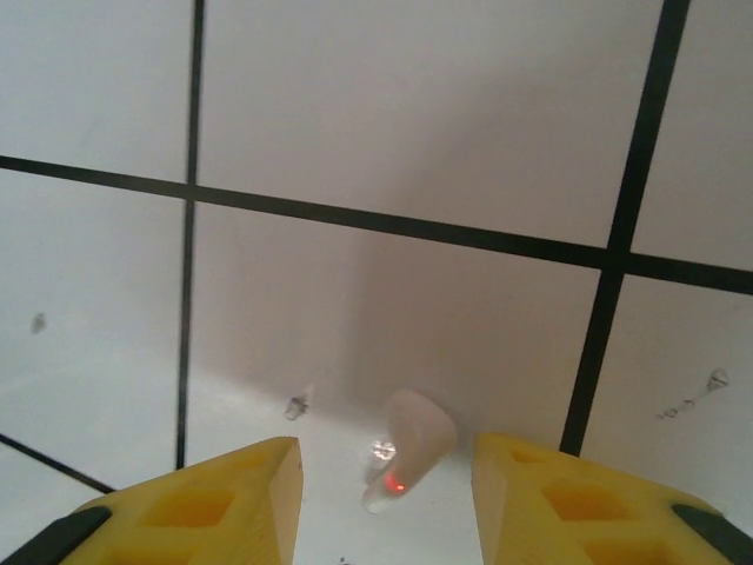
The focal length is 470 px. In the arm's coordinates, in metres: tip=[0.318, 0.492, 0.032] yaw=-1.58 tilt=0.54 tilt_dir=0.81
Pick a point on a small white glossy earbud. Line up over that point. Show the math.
Small white glossy earbud: pixel (408, 452)
Where the gripper would land: (410, 432)
Error right in the picture ≈ 0.000 m
Error up in the picture ≈ -0.005 m
Picture right, in the arm's axes = (cos(yaw), sin(yaw)) = (cos(-1.58), sin(-1.58)) = (-0.009, -1.000)
Picture up, in the arm's axes = (-sin(yaw), cos(yaw)) = (1.000, -0.009)
Move = error right × picture right + error up × picture up = 0.000 × (-0.009, -1.000) + (-0.005) × (1.000, -0.009) = (-0.005, 0.000) m
New position = tip + move = (0.318, 0.492) + (-0.005, 0.000) = (0.313, 0.492) m
Distance to move = √((-0.005)² + 0.000²) = 0.005 m
Already lined up (within 0.02 m)? 0.005 < 0.02, so yes
